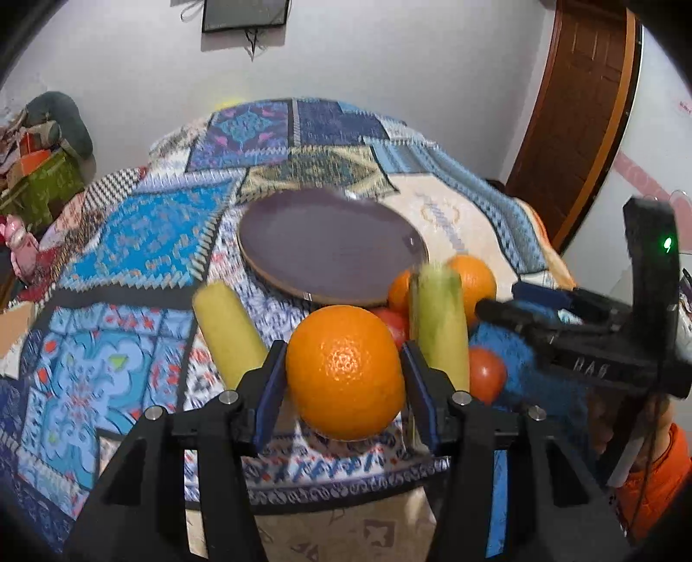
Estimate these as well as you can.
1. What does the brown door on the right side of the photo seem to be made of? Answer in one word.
Wood
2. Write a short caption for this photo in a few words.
Robot gripper and orange over patterned cloth
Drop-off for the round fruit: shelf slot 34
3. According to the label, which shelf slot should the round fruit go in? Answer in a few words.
Shelf slot 34
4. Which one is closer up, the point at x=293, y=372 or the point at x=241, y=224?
the point at x=293, y=372
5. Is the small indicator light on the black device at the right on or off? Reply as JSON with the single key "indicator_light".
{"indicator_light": "on"}
